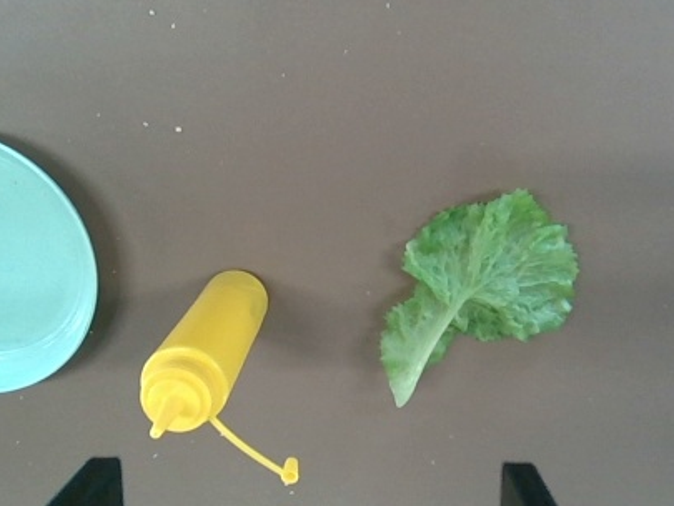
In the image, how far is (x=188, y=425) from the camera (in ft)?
1.111

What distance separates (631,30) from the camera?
1.340 feet

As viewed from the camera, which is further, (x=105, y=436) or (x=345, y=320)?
(x=105, y=436)

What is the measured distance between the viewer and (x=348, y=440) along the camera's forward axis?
1.691 feet

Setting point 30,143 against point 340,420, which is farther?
point 340,420

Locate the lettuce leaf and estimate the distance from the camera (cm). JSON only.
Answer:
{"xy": [486, 275], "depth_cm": 44.7}

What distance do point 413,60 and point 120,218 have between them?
23.5 cm

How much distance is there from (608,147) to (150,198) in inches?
12.65

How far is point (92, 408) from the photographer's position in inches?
20.42

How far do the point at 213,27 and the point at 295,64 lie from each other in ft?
0.191

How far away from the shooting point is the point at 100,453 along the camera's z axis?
1.743ft

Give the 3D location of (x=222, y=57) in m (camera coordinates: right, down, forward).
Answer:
(-0.076, -0.130, 0.429)

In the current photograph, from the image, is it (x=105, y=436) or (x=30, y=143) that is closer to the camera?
(x=30, y=143)

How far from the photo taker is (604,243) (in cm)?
45.3

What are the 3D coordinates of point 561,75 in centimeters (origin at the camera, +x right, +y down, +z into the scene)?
(14.9, -11.8, 42.0)

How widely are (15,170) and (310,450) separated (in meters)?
0.303

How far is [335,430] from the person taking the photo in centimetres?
51.3

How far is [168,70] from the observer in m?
0.433
